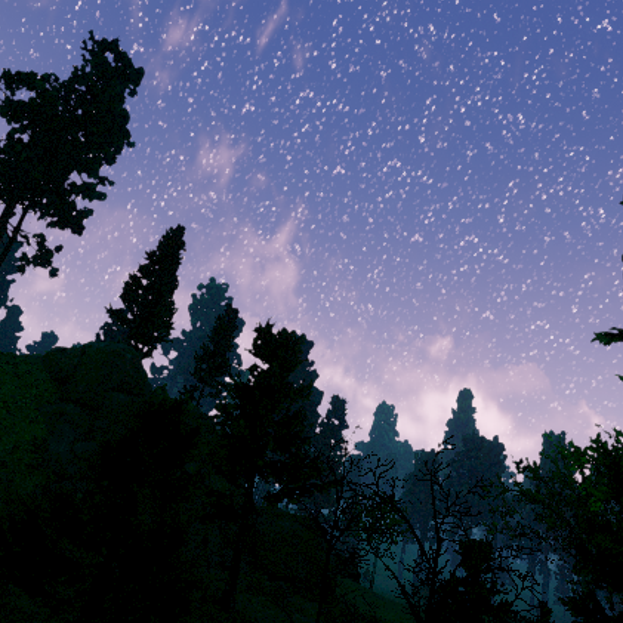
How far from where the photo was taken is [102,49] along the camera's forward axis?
59.8 m

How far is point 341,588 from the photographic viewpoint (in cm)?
4278

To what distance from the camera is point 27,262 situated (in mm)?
47922

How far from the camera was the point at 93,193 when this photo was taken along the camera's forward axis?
174 ft

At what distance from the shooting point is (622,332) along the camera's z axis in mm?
9977

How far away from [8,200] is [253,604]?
44720 millimetres

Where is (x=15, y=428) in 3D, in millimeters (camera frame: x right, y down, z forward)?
(-16539, 6596, 26069)

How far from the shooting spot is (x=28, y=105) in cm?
4767

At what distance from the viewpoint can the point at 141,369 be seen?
31.6m

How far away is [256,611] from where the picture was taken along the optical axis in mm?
20111

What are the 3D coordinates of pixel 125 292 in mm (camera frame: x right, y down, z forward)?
(-16422, -1553, 41639)

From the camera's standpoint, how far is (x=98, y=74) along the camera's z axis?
55.6 metres

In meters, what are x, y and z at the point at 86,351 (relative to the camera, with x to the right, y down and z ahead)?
(-15.12, 2.78, 31.61)
